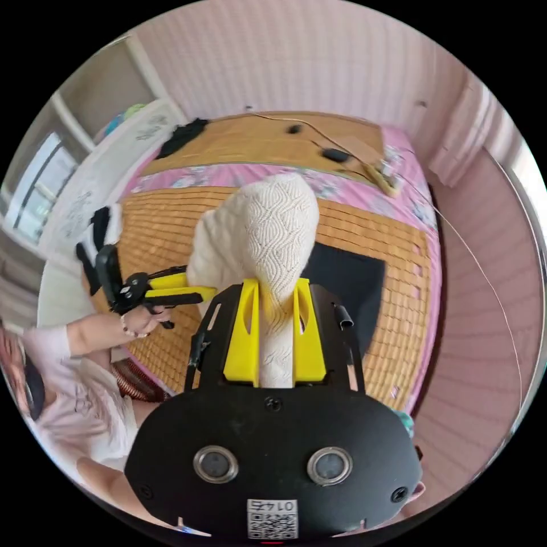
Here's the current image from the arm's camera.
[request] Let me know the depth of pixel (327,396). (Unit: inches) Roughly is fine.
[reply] 2 inches
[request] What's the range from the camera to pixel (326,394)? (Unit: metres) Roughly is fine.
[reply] 0.05 metres
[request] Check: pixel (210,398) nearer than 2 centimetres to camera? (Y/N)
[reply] N
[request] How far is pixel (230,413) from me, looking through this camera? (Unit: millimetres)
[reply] 40 millimetres
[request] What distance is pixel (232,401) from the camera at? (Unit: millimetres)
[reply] 44 millimetres
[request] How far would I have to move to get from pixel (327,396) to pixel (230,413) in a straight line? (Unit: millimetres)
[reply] 34 millimetres
